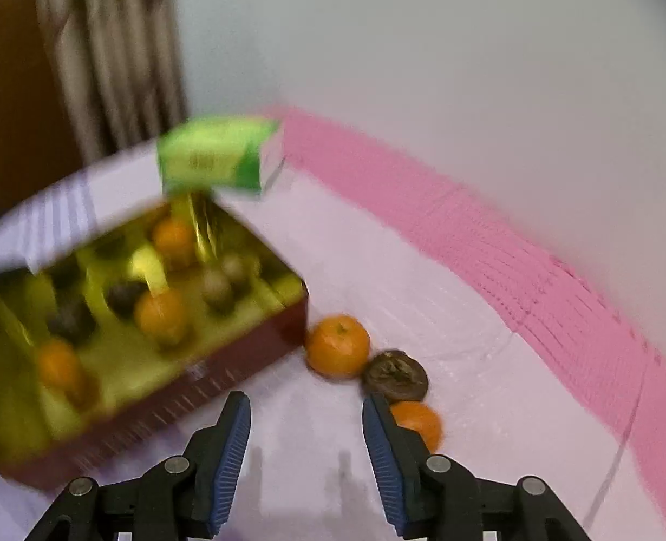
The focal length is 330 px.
In terms of depth, which comes first from the camera: pixel <305, 504> or pixel <457, 477>?
Answer: pixel <457, 477>
Please tell me the depth of pixel <63, 340> as seen from the camera. [cm] Roughly is fine.
Answer: 21 cm
Which is nearer to us in this shot, pixel <243, 308> or pixel <198, 80>?
Answer: pixel <243, 308>
